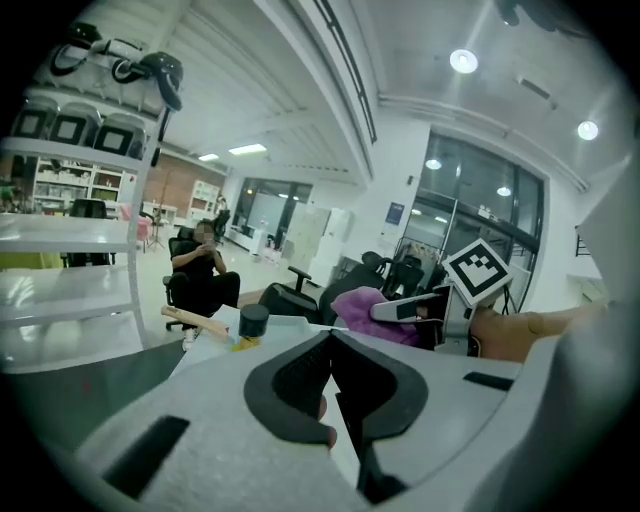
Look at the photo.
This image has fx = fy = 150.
Question: Based on this photo, what's the distance between the spot at (368, 126) and the cloth at pixel (365, 306)?
Answer: Estimated: 3.68 m.

Question: Now determine: the spot at (293, 163) or the cloth at pixel (365, 306), which is farther from the camera?
Answer: The spot at (293, 163) is further.

Question: Which sits further from the lens, the spot at (448, 303) or the spot at (302, 224)?
Answer: The spot at (302, 224) is the farther one.

Question: Does the gap between the lens and the spot at (368, 126) exceed 1 m? Yes or no?
Answer: yes

Question: Please identify which of the spot at (246, 222) and the spot at (319, 237) is nearest the camera.
Answer: The spot at (319, 237), it seems.

Question: Let me know the depth of the spot at (299, 228).
Answer: 3.30 m from the camera.

Question: Estimate the true distance between the spot at (302, 224) and the spot at (448, 303).
Answer: Best guess: 3.31 m.

